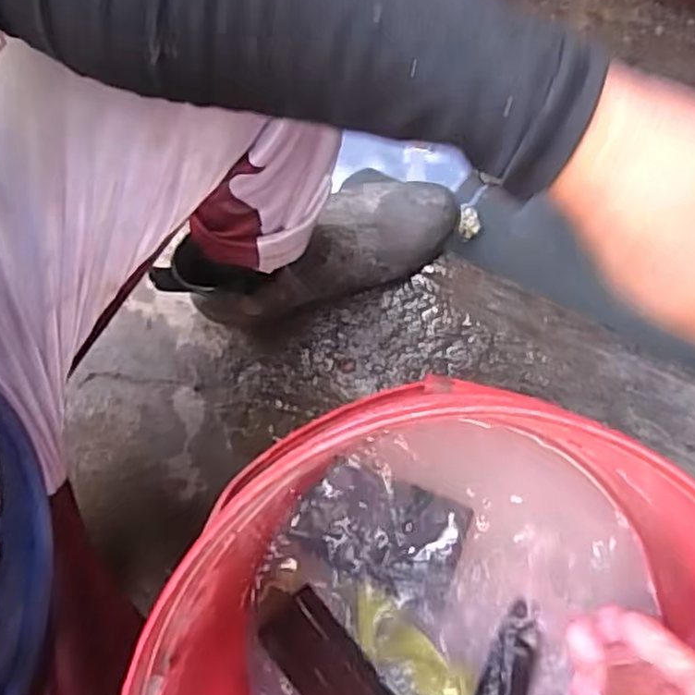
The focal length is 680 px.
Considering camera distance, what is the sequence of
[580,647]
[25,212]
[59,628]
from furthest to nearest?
[59,628], [580,647], [25,212]

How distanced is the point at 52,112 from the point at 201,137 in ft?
0.20

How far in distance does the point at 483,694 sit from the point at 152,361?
0.43m

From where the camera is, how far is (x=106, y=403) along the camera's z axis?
2.347 ft

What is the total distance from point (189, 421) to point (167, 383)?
0.148ft

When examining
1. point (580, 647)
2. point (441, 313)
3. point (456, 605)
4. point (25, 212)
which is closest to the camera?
point (25, 212)

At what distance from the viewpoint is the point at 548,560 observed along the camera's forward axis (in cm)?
46.9

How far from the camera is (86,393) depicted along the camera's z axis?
2.346 ft

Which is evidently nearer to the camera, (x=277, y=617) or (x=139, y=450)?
(x=277, y=617)

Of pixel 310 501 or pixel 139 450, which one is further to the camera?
pixel 139 450

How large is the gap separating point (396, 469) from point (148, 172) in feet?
0.90

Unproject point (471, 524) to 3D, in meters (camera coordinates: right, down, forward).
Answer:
(0.089, 0.120, 0.491)

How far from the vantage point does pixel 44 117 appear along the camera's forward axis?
0.963 feet

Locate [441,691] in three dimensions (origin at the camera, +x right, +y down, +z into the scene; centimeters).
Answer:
(6.3, 21.6, 47.2)

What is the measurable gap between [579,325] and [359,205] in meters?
0.25

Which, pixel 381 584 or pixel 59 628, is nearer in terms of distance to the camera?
pixel 59 628

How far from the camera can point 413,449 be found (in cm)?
49.3

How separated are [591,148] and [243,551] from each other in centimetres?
37.6

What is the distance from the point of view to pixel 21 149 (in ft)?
1.00

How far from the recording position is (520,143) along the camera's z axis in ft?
0.59

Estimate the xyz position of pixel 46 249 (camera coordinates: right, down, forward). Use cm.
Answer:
(-13.8, -4.8, 33.4)

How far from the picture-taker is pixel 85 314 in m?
0.39

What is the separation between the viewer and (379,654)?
48.2 centimetres
